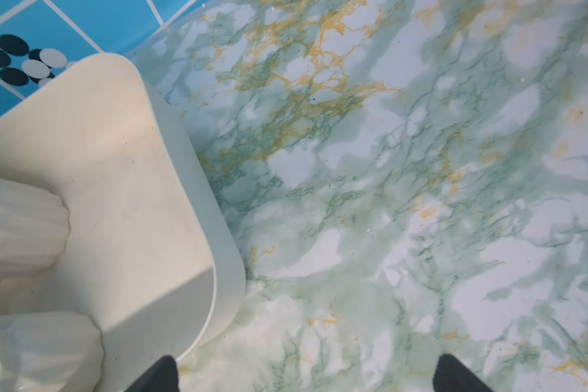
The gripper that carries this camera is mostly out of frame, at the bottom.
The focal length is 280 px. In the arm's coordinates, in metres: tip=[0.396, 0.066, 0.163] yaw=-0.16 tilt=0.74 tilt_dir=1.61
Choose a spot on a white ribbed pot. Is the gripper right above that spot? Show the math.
White ribbed pot: pixel (45, 352)
Spot straight below the gripper: (329, 324)
Gap right in the picture ≈ -0.222 m
Gap up in the picture ≈ -0.020 m
Picture right, in the arm's axes = (cos(yaw), sin(yaw)) = (cos(-0.16), sin(-0.16)) = (0.987, -0.159)
Picture up, in the arm's axes = (-sin(yaw), cos(yaw)) = (0.159, 0.987)
Move = gap right · picture right + gap up · picture up = -0.222 · (0.987, -0.159) + (-0.020) · (0.159, 0.987) = (-0.222, 0.016) m
Target = tip + move = (0.396, 0.066) + (-0.222, 0.016) = (0.174, 0.082) m
Length of the move = √((-0.222)² + 0.016²) = 0.223 m
Lined up (within 0.02 m)? 0.223 ≥ 0.02, so no
